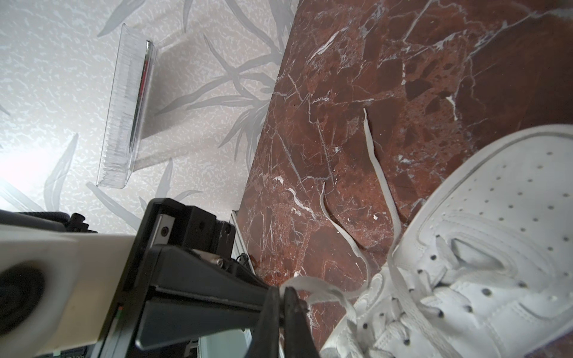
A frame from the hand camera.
(1) Do you need to move left to be aligned with the shoe seen at x=496, y=248?
Solution: nope
(2) In gripper-forward terms, how far away is the shoe seen at x=496, y=248 from the tips?
Solution: about 1.9 centimeters
